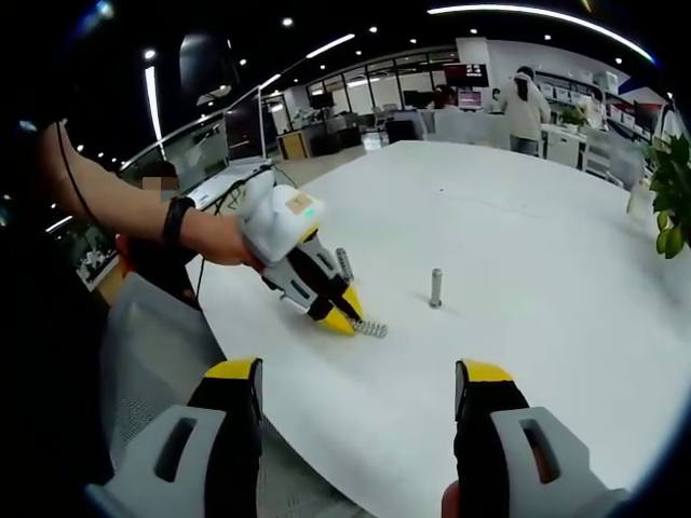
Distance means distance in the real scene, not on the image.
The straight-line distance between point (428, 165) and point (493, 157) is 12.3 inches.
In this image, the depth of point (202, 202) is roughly 20.2 inches.
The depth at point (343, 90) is 196.2 inches.
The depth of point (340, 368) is 9.6 inches.
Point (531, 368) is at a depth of 7.0 inches.
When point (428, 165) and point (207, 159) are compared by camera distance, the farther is point (207, 159).
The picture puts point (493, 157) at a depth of 28.1 inches.
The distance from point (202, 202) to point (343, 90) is 253.3 inches.
